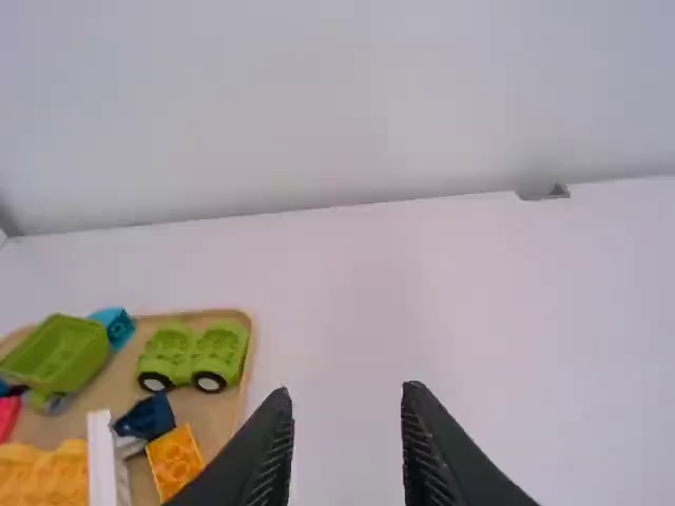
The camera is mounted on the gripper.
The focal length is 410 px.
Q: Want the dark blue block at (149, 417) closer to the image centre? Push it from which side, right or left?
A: left
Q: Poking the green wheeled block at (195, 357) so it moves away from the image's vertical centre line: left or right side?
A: right
